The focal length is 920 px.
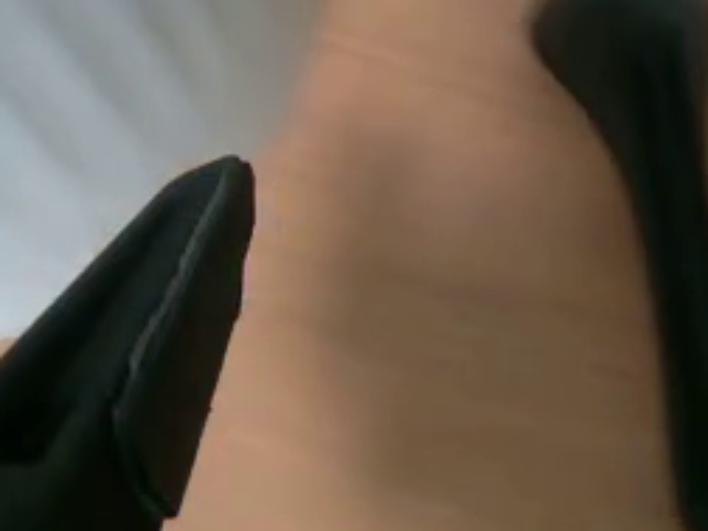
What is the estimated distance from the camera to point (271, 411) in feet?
0.644

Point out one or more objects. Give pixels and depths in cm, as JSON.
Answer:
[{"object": "black spoon", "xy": [661, 243], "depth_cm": 18.5}]

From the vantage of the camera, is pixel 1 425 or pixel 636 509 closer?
pixel 1 425

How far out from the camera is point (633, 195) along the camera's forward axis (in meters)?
0.191

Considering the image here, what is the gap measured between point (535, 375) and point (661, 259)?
0.036 metres

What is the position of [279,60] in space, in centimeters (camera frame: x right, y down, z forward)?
(-1.7, -5.0, 22.6)

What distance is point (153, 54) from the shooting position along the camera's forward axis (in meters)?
0.198

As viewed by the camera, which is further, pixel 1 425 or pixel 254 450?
pixel 254 450

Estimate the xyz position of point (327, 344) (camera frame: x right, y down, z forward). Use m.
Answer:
(-0.005, 0.016, 0.200)

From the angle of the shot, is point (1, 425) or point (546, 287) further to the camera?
point (546, 287)

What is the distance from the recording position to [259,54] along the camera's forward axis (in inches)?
8.65

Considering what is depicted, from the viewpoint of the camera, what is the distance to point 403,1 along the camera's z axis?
0.236m

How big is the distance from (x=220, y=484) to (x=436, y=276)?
6.0 cm

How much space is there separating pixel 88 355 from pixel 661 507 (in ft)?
0.396

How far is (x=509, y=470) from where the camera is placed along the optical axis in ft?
0.593

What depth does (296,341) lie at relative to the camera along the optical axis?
202 mm

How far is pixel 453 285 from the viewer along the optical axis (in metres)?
0.200

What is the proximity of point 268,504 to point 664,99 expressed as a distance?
11.8 cm
